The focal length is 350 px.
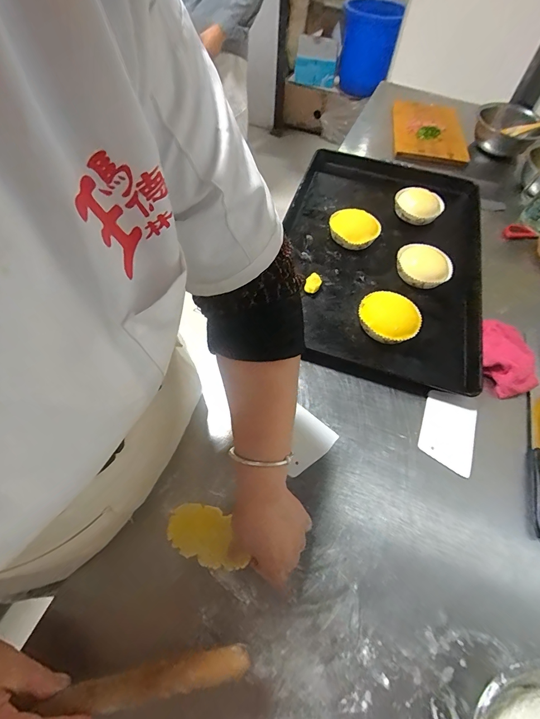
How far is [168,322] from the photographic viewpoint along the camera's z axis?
228mm

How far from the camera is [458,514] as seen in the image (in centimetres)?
47.1

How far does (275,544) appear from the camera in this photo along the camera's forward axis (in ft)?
1.17

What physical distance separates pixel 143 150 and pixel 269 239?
5.53 inches

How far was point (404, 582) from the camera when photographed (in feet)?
1.41

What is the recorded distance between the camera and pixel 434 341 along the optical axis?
0.61 meters

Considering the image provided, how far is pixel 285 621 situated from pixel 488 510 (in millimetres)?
306

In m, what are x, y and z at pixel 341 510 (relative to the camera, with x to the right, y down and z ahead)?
(0.097, 0.203, 0.468)

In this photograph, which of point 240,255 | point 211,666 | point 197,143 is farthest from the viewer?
point 211,666

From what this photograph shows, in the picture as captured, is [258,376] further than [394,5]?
No

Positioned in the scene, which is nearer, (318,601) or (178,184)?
(178,184)

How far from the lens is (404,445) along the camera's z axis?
1.708ft

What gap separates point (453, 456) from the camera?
1.685 feet

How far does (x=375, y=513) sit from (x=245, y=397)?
0.882ft

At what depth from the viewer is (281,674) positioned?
376 mm

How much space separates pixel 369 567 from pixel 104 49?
0.52 m

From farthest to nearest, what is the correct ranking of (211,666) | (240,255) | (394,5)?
(394,5) > (211,666) > (240,255)

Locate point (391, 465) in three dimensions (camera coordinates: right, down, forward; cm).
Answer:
(17.7, 15.3, 50.4)

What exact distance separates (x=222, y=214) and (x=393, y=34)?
204.2 cm

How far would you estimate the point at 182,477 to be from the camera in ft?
1.57

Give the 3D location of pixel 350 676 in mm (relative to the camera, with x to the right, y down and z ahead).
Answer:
(87, 346, 378)

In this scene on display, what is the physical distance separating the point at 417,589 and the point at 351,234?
663 millimetres
